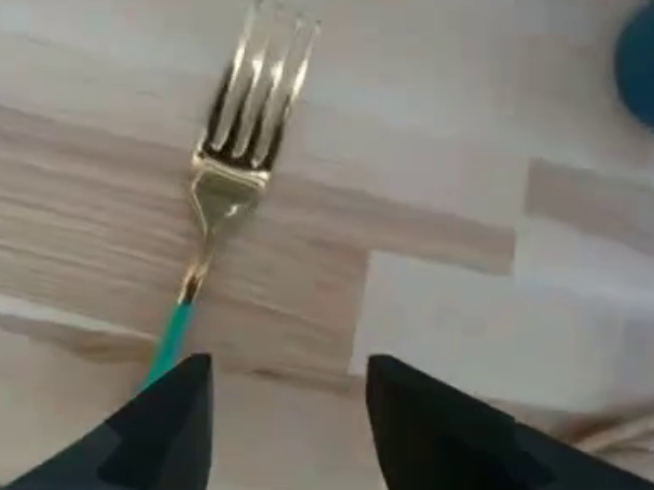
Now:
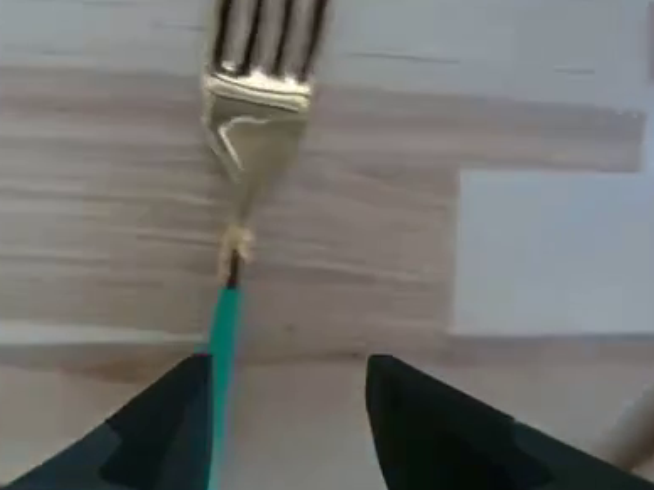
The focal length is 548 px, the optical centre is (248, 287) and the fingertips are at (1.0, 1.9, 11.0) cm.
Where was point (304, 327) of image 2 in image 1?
[237, 346]
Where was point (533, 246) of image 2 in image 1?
[420, 318]
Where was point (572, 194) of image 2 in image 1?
[455, 284]
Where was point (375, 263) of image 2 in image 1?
[296, 308]
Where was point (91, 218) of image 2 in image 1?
[91, 235]
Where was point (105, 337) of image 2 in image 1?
[82, 323]
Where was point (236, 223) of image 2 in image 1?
[199, 259]
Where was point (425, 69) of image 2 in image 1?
[354, 175]
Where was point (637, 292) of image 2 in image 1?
[499, 366]
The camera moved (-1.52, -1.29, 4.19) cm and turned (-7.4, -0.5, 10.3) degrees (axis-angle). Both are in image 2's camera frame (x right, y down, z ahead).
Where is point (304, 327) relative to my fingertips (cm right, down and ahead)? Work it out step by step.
In image 1: (237, 346)
Lens distortion: small
Without the rotation = (237, 346) rotated by (7.4, 0.5, -10.3) degrees = (246, 276)
Disparity in x = 246 - 304 = -58 px
Pixels from centre = 246 - 248 = -2 px
Depth = (focal length · move right - pixels from centre · move ahead) / disparity = (548 · (-1.52) - (-2) · 4.19) / (-58) = (-832.96 - (-8.38)) / (-58) = -824.58 / (-58) = 14.2 cm
Right of the camera = (x - centre x) · depth / focal length = (304 - 248) · 14.2 / 548 = 1.5 cm
Down from the camera = (y - centre y) · depth / focal length = (327 - 287) · 14.2 / 548 = 1.0 cm
Offset = (right, down, depth) - fingertips = (1.5, 1.0, 14.2) - (1.0, 1.9, 11.0) = (0.5, -0.9, 3.2) cm
Between the fingers? no
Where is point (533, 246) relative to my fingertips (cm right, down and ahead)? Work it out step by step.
In image 1: (420, 318)
Lens distortion: small
Without the rotation = (420, 318) rotated by (7.4, 0.5, -10.3) degrees = (422, 216)
Disparity in x = 422 - 533 = -111 px
Pixels from centre = 422 - 248 = 174 px
Depth = (focal length · move right - pixels from centre · move ahead) / disparity = (548 · (-1.52) - 174 · 4.19) / (-111) = (-832.96 - 729.06) / (-111) = -1562.02 / (-111) = 14.1 cm
Right of the camera = (x - centre x) · depth / focal length = (533 - 248) · 14.1 / 548 = 7.3 cm
Down from the camera = (y - centre y) · depth / focal length = (246 - 287) · 14.1 / 548 = -1.1 cm
Offset = (right, down, depth) - fingertips = (7.3, -1.1, 14.1) - (1.0, 1.9, 11.0) = (6.3, -3.0, 3.1) cm
Between the fingers? no
